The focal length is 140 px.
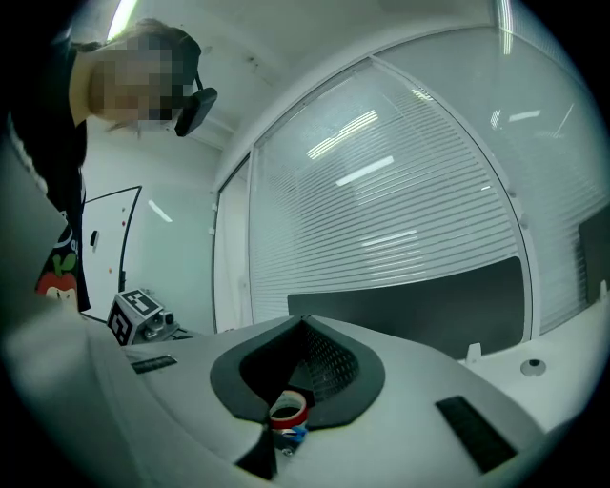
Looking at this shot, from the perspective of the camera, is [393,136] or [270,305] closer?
[393,136]

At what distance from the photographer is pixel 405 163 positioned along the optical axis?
0.375 m

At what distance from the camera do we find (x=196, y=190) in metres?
1.382

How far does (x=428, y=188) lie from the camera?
1.081ft

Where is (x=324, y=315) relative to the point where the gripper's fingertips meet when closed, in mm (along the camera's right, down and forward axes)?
(69, 191, 347)

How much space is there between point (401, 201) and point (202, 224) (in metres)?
1.723

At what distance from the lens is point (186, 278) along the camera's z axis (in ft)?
3.749

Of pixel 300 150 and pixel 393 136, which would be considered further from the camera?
pixel 300 150

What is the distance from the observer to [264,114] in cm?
106.5

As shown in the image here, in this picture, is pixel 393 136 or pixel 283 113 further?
pixel 283 113

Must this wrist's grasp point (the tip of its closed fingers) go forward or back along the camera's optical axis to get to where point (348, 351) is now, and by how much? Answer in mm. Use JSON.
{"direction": "back", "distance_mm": 46}

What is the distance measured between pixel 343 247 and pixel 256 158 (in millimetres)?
1042

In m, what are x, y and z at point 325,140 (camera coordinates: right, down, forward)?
(0.093, -0.490, 0.603)

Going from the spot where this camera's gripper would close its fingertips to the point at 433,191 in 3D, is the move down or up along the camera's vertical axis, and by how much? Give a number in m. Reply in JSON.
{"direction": "up", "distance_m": 0.201}

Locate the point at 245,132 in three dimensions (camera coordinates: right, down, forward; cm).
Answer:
(-65.6, -119.0, 127.1)

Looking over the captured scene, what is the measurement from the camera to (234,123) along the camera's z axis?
1565 mm

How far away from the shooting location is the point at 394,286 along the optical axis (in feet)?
1.099

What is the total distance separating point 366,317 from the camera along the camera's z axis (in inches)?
14.44

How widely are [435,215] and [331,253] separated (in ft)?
1.144

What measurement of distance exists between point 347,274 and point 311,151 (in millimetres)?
610

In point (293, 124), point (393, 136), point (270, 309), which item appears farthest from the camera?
point (293, 124)

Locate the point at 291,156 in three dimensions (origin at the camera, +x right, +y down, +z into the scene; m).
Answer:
(-0.085, -0.491, 0.749)

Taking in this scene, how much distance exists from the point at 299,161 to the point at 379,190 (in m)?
0.460

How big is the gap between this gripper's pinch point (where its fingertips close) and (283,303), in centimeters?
57.1

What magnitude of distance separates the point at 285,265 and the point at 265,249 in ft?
0.604

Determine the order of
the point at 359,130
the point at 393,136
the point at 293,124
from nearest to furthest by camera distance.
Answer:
the point at 393,136 < the point at 359,130 < the point at 293,124

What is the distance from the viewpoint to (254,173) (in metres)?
1.003
